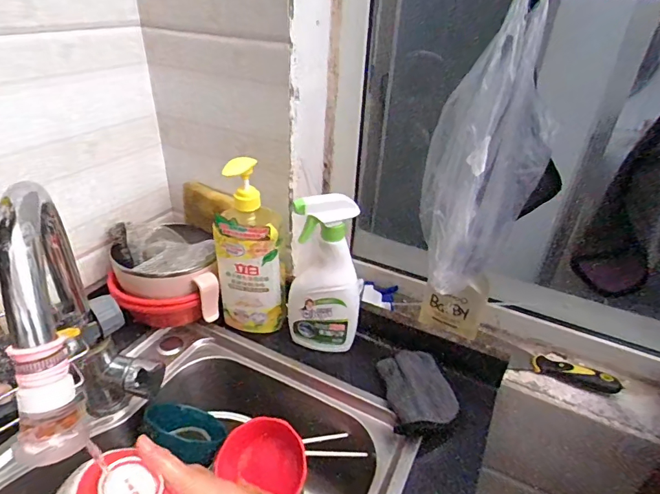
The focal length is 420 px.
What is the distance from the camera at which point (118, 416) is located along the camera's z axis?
55.0 centimetres

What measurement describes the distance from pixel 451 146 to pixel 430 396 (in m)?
0.316

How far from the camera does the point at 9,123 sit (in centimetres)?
50.3

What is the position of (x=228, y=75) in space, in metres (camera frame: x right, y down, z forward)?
(-0.143, -0.242, 0.595)

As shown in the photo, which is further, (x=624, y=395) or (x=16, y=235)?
(x=624, y=395)

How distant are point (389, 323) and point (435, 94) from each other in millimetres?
363

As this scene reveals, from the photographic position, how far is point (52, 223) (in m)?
0.378

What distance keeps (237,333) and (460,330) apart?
332 mm

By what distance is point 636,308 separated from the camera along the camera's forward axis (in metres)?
0.757

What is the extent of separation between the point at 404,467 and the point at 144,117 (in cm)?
62.1

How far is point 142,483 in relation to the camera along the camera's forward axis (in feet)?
1.270

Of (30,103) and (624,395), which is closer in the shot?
(30,103)

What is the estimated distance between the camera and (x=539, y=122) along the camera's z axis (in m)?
0.482

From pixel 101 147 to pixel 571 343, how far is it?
0.760m

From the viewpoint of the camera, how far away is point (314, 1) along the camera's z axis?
0.535 m

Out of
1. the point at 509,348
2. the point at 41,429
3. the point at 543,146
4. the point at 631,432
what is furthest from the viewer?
the point at 509,348

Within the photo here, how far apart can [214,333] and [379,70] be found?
21.18 inches

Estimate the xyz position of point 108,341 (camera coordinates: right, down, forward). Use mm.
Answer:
(-256, 109, 489)

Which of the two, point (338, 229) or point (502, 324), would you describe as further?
point (502, 324)

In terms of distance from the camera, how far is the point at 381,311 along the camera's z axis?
63.5 cm

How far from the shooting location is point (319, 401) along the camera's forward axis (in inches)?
22.65

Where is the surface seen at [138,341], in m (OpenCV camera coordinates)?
(-0.290, 0.143, 0.640)

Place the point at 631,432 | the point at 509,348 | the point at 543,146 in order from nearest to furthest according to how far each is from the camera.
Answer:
1. the point at 543,146
2. the point at 631,432
3. the point at 509,348
